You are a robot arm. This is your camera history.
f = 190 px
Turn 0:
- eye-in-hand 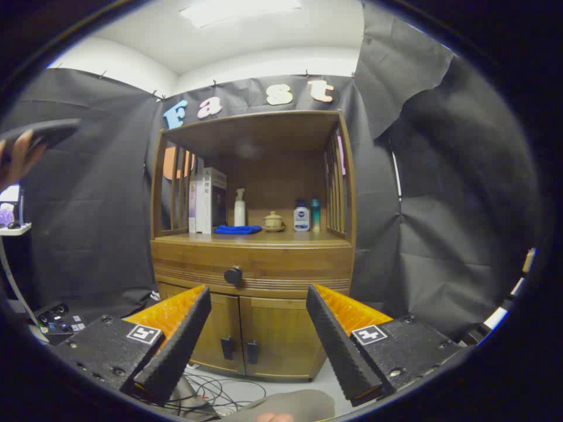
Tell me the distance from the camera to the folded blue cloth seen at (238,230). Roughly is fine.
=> 640mm
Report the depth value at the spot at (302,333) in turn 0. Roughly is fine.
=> 401mm
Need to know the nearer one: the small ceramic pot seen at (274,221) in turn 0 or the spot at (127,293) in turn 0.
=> the small ceramic pot seen at (274,221) in turn 0
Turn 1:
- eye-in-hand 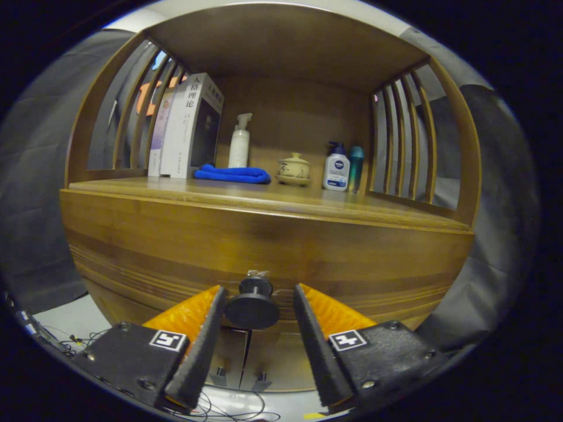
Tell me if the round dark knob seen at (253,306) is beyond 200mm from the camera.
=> no
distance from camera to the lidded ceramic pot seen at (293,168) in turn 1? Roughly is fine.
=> 394mm
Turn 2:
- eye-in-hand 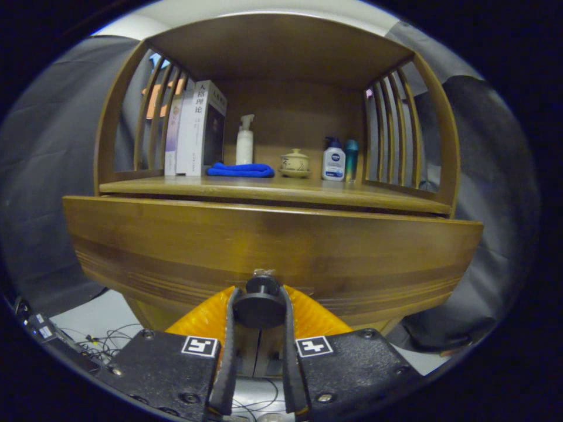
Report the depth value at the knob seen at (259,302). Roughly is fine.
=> 103mm
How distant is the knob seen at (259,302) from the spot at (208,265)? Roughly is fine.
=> 64mm
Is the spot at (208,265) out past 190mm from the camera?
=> no
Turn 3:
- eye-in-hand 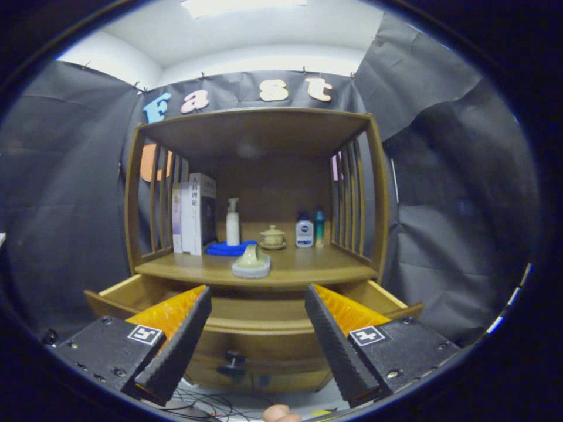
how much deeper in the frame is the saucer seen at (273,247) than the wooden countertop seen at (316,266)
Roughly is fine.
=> 174mm
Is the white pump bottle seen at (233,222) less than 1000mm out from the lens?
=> yes
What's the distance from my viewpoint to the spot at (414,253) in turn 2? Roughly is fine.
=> 149mm
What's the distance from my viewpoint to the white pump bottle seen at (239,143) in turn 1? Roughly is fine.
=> 399mm
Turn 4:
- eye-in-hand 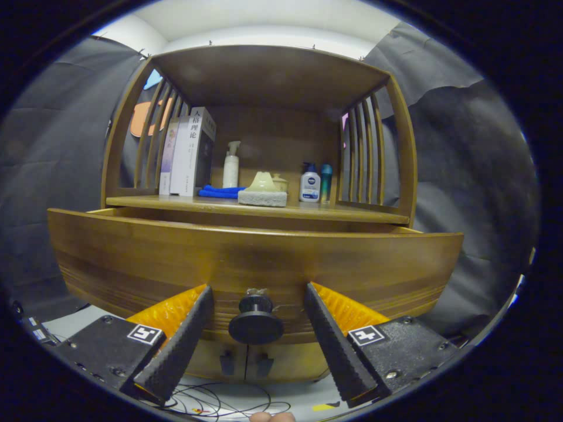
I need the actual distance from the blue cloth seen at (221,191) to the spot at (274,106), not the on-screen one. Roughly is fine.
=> 393mm
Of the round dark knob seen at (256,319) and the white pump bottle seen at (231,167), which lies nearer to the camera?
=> the round dark knob
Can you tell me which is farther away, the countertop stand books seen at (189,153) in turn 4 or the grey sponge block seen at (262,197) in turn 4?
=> the countertop stand books
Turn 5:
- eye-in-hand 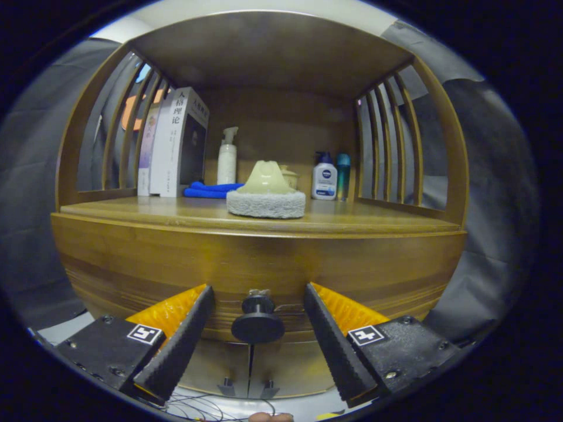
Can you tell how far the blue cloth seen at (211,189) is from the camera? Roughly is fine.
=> 327mm
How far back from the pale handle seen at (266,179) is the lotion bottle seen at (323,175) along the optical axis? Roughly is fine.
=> 292mm
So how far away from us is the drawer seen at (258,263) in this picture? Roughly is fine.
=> 138mm
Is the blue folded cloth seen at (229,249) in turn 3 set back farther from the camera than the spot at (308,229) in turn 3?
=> no
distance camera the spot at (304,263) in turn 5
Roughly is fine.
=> 143mm
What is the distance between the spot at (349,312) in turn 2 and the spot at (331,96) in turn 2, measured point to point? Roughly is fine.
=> 605mm
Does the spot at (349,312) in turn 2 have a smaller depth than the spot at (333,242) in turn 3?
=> yes
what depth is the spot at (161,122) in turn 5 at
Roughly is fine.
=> 277mm
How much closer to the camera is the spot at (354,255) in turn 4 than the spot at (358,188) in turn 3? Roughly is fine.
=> 288mm
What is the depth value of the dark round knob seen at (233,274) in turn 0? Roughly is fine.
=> 386mm
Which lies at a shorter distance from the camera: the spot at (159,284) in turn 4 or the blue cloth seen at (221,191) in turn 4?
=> the spot at (159,284) in turn 4
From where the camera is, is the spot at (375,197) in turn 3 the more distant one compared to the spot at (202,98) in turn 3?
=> no
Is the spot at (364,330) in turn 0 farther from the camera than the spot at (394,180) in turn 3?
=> no
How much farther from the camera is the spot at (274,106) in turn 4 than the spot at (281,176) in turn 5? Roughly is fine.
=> 380mm
